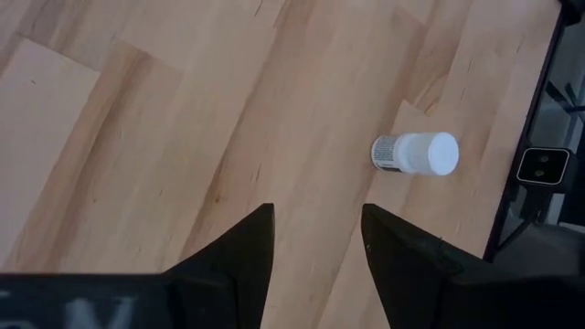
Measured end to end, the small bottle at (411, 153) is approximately 7.2 centimetres.
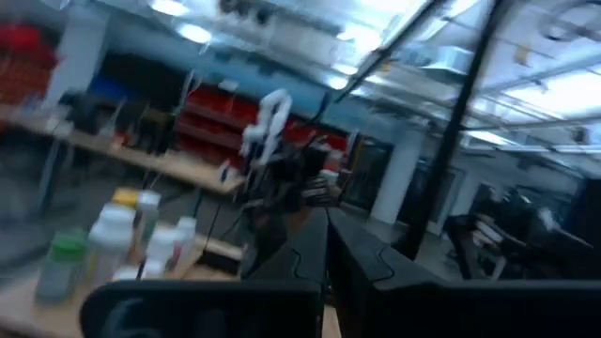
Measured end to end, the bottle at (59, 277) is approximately 10.0 centimetres.
